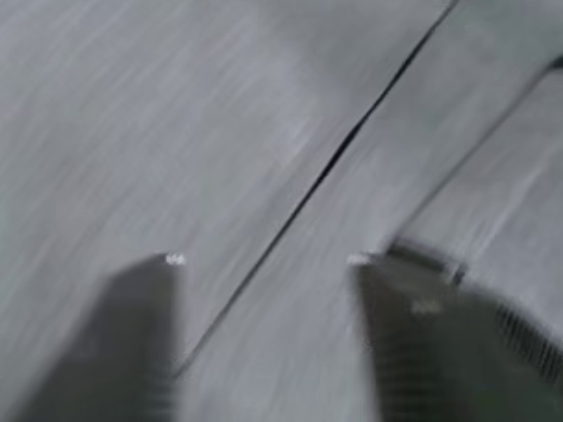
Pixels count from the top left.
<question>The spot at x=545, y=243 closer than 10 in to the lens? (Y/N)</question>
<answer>Y</answer>
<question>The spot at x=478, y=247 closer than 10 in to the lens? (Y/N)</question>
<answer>Y</answer>
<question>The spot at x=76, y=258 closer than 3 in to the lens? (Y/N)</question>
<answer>N</answer>
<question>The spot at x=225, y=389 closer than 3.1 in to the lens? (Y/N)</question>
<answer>N</answer>
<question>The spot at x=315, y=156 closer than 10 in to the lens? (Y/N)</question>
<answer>Y</answer>
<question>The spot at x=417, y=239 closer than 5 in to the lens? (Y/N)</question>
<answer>N</answer>
